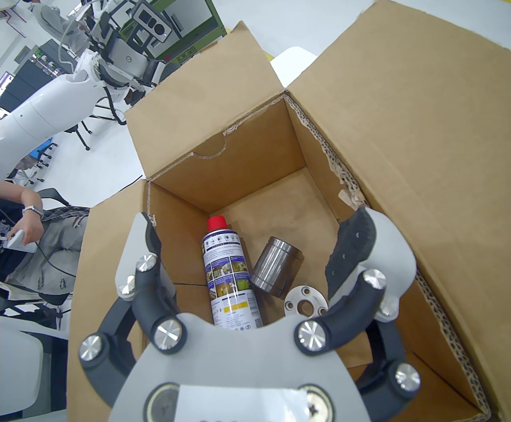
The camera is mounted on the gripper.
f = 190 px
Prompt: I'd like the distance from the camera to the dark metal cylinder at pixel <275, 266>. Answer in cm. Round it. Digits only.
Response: 26

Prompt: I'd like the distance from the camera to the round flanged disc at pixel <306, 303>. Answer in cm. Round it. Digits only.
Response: 25

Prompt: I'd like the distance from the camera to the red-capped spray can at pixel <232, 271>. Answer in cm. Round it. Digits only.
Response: 27

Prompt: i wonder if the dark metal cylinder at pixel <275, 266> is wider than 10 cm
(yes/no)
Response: no

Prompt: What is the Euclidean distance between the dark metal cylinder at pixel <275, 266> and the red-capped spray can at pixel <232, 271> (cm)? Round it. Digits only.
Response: 6

